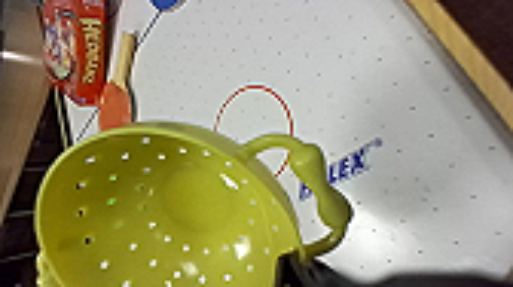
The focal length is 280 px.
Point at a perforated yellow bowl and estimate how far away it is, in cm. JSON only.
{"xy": [166, 215], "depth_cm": 16.9}
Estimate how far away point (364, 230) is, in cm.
25.3
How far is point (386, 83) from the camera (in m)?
0.24
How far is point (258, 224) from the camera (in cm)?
14.7
